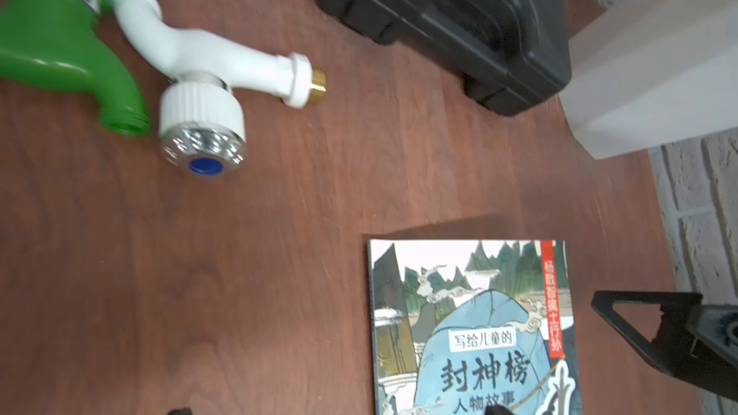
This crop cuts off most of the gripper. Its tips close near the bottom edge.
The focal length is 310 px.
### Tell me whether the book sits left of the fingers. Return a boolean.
false

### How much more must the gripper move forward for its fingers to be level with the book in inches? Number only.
4.7

